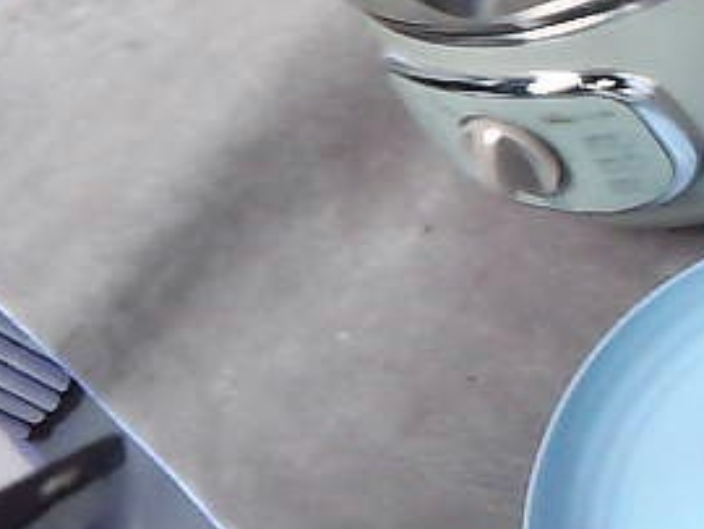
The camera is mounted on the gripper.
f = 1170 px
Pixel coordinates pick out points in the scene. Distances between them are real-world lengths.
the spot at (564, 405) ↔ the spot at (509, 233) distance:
10.7 centimetres
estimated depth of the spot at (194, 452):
54.6 centimetres
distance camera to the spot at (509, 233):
50.0 centimetres
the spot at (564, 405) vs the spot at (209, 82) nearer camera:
the spot at (564, 405)
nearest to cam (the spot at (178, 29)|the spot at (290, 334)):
the spot at (290, 334)
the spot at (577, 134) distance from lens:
37.5 centimetres
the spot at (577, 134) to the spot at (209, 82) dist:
34.5 centimetres
